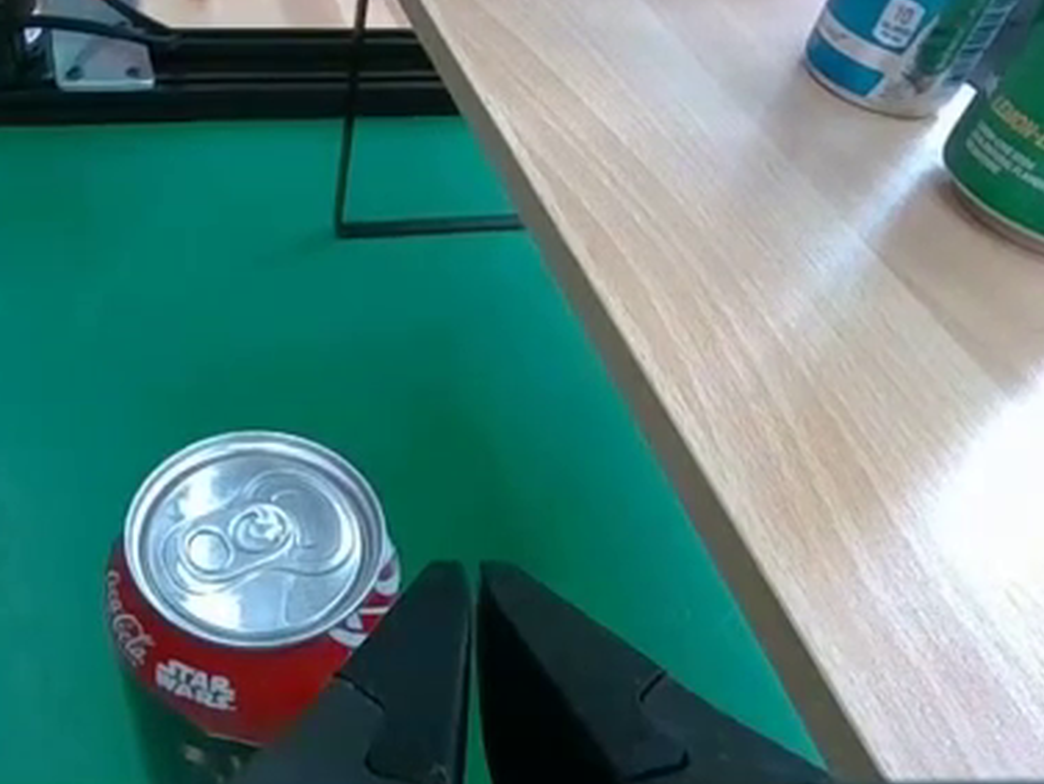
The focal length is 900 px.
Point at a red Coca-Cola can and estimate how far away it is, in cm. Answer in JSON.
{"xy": [247, 585], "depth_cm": 18.0}
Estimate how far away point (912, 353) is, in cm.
22.0
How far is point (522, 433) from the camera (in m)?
0.382
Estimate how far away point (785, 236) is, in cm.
24.6
